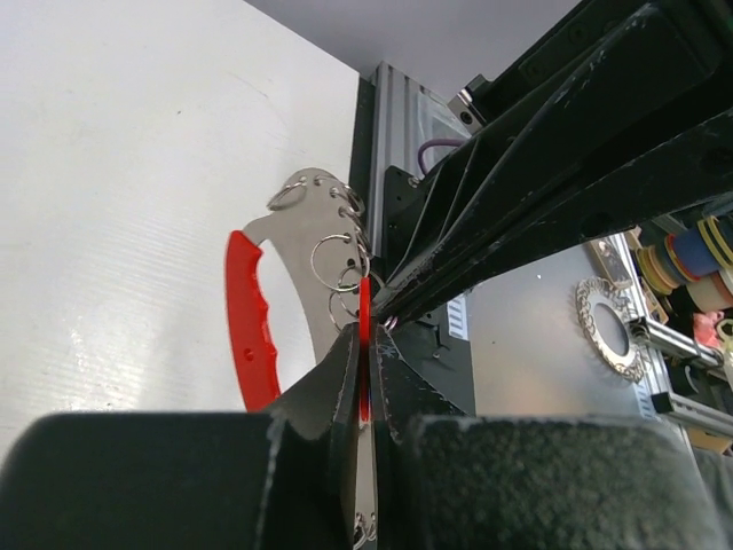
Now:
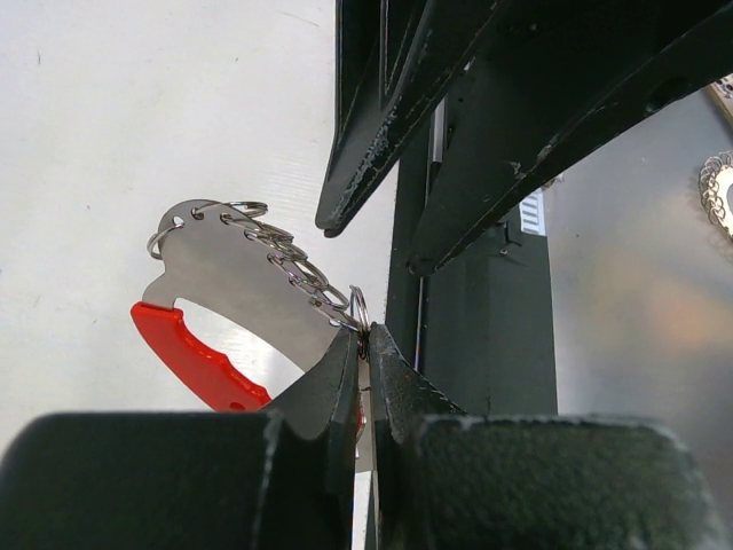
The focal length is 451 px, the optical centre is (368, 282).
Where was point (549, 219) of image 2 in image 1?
[470, 324]
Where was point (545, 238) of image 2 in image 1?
[468, 343]
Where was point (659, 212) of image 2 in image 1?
[550, 324]
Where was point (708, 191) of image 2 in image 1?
[583, 310]
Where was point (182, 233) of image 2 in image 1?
moved
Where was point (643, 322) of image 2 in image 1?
hidden
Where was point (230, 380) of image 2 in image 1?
moved
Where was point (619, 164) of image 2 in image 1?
[521, 277]
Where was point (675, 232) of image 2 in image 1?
[562, 343]
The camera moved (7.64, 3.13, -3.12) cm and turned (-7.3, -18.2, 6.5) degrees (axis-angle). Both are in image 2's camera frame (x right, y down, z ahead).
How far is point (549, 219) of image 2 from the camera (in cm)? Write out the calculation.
Same point in image 1: (470, 324)
Lens distortion: small
With the camera's turn undone = (470, 324) rotated by (7.3, 18.2, -6.5) degrees = (639, 245)
Shift in x = 639 − 549 = 90 px
Pixels from centre = 639 − 368 = 271 px
Depth = (focal length × move right − pixels from centre × move ahead) / shift = (451 × 7.64 − 271 × (-3.12)) / 90 = (3445.64 − (-845.52)) / 90 = 4291.16 / 90 = 47.7 cm
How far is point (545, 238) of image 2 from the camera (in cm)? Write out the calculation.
Same point in image 1: (468, 343)
Lens distortion: small
With the camera's turn undone = (468, 343) rotated by (7.3, 18.2, -6.5) degrees = (638, 267)
Shift in x = 638 − 545 = 93 px
Pixels from centre = 638 − 368 = 270 px
Depth = (focal length × move right − pixels from centre × move ahead) / shift = (451 × 7.64 − 270 × (-3.12)) / 93 = (3445.64 − (-842.4)) / 93 = 4288.04 / 93 = 46.1 cm
